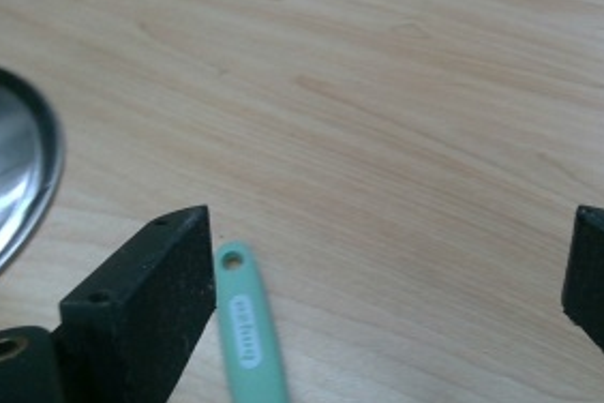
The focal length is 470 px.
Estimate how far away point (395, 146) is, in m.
0.203
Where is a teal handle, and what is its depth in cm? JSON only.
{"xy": [249, 337], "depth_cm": 14.8}
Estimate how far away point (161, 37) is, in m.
0.234
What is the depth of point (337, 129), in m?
0.207
